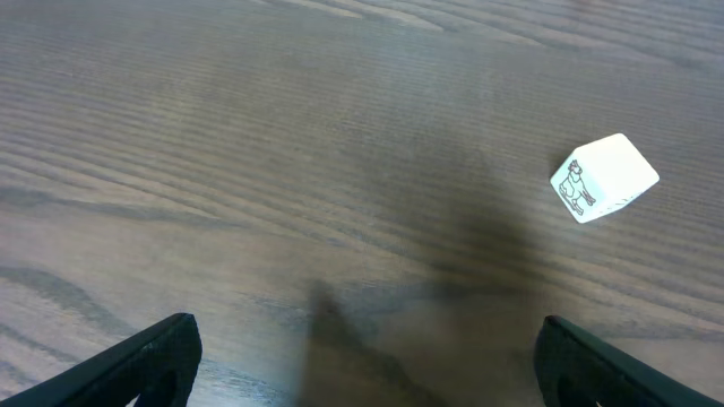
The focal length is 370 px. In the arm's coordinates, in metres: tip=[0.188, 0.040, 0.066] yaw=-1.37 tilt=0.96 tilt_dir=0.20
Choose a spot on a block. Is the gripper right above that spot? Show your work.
Block: pixel (606, 174)
Going straight down, the gripper lands at: (363, 363)
Offset right in the image ≈ 0.115 m
Offset up in the image ≈ 0.081 m
Image right, in the arm's axes = (cos(yaw), sin(yaw)) = (cos(-1.37), sin(-1.37)) = (0.199, -0.980)
Image up, in the arm's axes = (-sin(yaw), cos(yaw)) = (0.980, 0.199)
Move = offset right × image right + offset up × image up = 0.115 × (0.199, -0.980) + 0.081 × (0.980, 0.199) = (0.102, -0.097) m
Goal = tip + move = (0.188, 0.040) + (0.102, -0.097) = (0.290, -0.057) m
Distance to move = √(0.102² + (-0.097)²) = 0.141 m
Lined up (within 0.02 m)? 0.141 ≥ 0.02, so no
